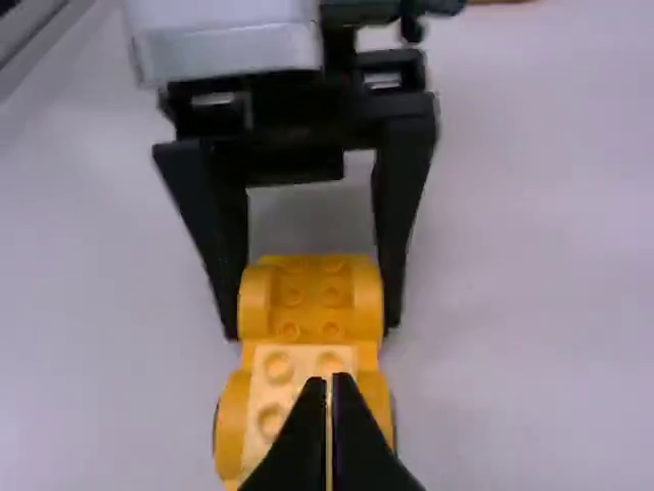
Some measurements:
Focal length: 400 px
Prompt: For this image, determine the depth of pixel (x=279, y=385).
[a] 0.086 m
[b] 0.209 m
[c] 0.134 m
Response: [c]

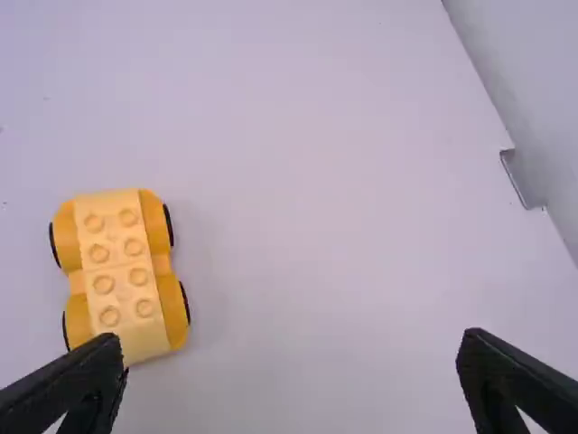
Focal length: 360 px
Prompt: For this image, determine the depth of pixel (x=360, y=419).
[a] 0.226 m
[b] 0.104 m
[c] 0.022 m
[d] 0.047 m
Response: [a]

